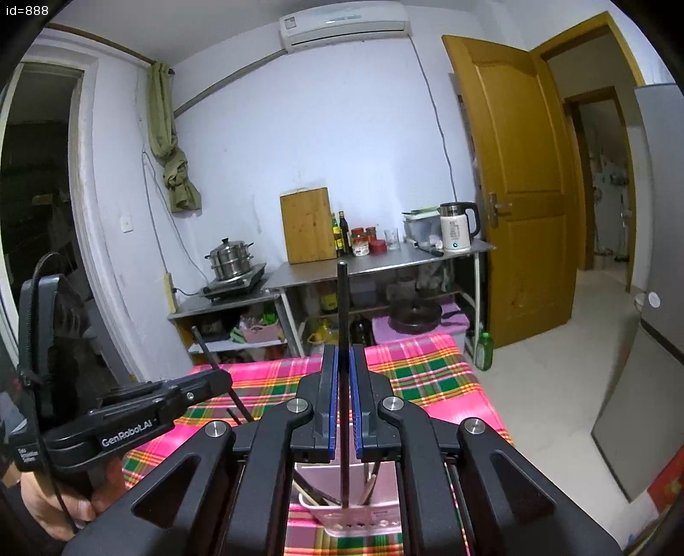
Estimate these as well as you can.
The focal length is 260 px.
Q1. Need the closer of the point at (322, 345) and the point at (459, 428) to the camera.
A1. The point at (459, 428).

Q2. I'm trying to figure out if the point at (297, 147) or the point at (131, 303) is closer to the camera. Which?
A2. The point at (131, 303).

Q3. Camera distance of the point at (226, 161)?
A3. 1.49 meters.

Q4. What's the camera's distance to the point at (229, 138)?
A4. 1.44 meters.

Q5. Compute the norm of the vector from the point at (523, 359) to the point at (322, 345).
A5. 1.27 meters.

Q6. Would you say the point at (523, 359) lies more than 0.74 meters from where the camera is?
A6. Yep.

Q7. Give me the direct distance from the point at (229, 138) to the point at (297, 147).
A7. 0.48 meters.

